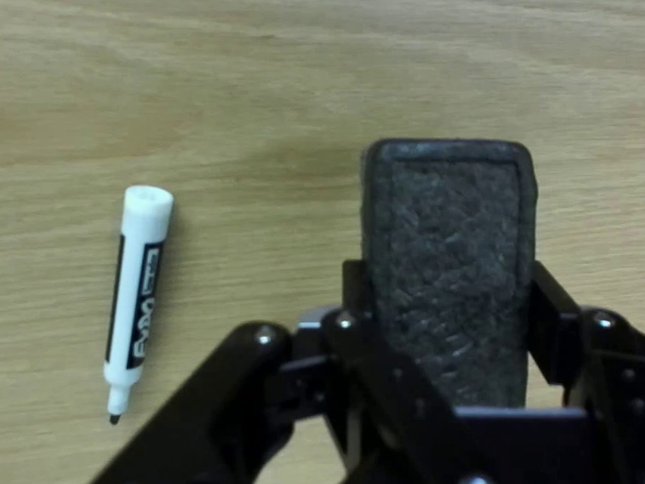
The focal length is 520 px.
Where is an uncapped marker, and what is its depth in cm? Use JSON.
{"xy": [136, 297], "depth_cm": 21.9}
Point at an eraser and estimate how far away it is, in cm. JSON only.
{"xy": [451, 249], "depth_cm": 15.1}
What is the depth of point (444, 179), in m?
0.151
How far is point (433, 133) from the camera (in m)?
0.237
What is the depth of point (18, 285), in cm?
22.6
